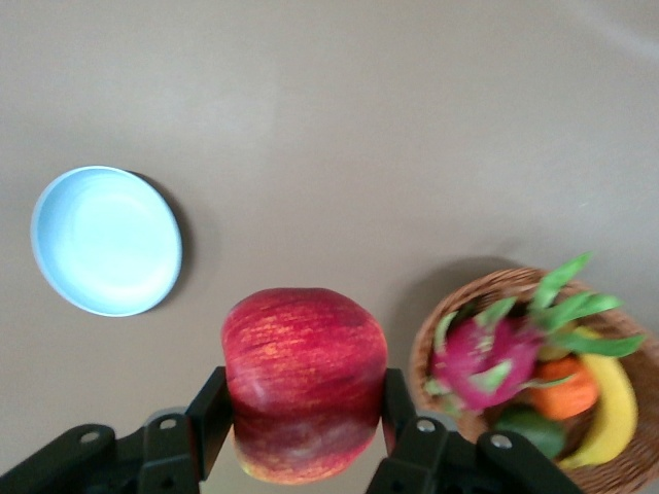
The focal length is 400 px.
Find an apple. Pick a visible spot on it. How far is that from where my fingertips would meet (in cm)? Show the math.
Where the fingertips would meet: at (307, 402), depth ≈ 16.4 cm
Apple: at (305, 350), depth ≈ 11.7 cm
Ahead = object depth − fingertip depth = 11.7 − 16.4 = -4.7 cm
Right of the fingertips ≈ 0.2 cm
Down from the fingertips ≈ -3.3 cm
Distance = √(ahead² + right² + down²) = √((-4.7)² + 0.2² + (-3.3)²) = 5.7 cm
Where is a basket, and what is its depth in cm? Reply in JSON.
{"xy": [632, 470], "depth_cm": 48.4}
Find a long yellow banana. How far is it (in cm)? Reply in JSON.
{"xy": [610, 434], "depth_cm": 45.7}
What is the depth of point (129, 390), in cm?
58.2
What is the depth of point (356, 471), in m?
0.58
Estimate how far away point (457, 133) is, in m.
0.48
